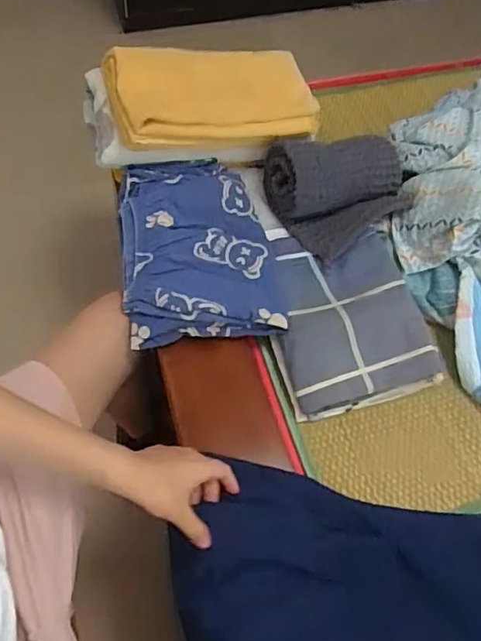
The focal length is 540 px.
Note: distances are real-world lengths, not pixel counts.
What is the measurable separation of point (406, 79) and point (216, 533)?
91.0cm

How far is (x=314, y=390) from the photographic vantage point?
0.69m

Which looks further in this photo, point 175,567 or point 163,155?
point 163,155

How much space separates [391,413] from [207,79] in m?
0.52

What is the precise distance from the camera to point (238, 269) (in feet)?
2.36

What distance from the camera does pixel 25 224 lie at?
2094mm

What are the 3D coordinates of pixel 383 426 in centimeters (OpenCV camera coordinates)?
(18.0, 12.7, 73.0)

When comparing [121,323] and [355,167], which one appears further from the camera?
[355,167]

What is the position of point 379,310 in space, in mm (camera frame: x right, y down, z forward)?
(182, -20, 732)

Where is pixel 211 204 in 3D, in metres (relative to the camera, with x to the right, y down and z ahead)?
(-0.043, -0.173, 0.775)

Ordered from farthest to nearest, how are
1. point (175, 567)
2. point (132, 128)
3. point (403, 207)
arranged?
point (403, 207), point (132, 128), point (175, 567)

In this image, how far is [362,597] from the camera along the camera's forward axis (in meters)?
0.60

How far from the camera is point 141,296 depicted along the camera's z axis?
68.2 cm

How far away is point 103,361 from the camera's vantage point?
2.311 ft

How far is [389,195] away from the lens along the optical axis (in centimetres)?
79.3

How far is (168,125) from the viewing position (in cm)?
68.5

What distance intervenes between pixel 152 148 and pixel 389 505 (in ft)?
1.74

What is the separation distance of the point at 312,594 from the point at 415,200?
51.3 cm

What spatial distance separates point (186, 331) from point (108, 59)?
0.38 m

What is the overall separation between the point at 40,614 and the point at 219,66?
68.4cm

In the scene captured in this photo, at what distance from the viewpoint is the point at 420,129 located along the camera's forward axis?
849 millimetres

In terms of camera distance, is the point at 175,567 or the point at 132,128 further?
the point at 132,128

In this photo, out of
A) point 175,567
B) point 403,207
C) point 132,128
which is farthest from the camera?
point 403,207
